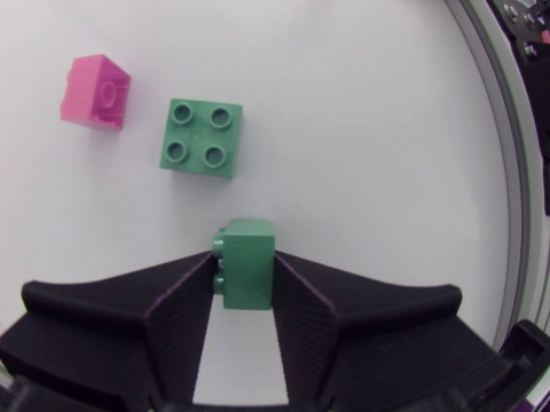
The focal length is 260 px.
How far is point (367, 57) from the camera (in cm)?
11.9
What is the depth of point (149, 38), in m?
0.123
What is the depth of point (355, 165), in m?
0.121
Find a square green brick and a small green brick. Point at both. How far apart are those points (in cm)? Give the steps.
Square green brick: pixel (204, 121), depth: about 10.5 cm
Small green brick: pixel (243, 245), depth: about 9.5 cm
Gap in the image plane: about 5.1 cm
Depth gap = 10.5 - 9.5 = 1.0 cm
Straight-line distance = sqrt(gap in the image plane^2 + depth gap^2) = sqrt(5.1^2 + 1.0^2) = 5.2 cm
